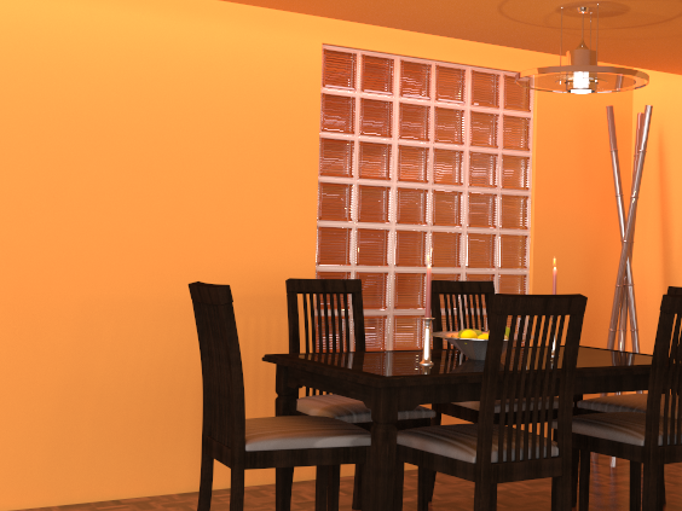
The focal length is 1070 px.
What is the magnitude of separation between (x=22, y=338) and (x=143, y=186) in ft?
2.19

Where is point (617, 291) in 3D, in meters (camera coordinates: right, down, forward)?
(1.21, 0.16, 4.64)

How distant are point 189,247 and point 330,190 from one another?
63 centimetres

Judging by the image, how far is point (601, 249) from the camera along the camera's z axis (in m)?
4.94

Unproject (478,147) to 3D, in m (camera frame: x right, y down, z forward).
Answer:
(0.59, -0.47, 4.61)

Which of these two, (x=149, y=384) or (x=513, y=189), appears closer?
(x=149, y=384)

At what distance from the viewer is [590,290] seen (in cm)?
491

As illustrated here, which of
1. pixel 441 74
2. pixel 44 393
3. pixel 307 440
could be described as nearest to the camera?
pixel 307 440

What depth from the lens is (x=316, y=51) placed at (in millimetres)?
4212

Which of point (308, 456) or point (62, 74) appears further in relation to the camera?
point (62, 74)

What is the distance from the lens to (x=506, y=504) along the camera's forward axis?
3.85 meters

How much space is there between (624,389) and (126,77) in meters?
2.03

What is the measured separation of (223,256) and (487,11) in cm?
133

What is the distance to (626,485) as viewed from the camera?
13.8 ft

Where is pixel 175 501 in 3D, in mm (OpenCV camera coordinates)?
(-576, 865, 3842)

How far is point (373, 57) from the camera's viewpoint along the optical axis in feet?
14.3

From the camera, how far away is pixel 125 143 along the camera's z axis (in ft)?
12.7

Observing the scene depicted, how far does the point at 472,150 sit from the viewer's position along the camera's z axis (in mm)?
4588

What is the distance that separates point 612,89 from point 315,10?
105 centimetres

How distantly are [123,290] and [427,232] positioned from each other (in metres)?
1.31

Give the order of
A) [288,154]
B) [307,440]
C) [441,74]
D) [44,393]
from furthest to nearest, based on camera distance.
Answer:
1. [441,74]
2. [288,154]
3. [44,393]
4. [307,440]

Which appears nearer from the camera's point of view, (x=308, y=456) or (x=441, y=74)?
(x=308, y=456)

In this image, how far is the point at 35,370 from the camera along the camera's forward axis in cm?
373
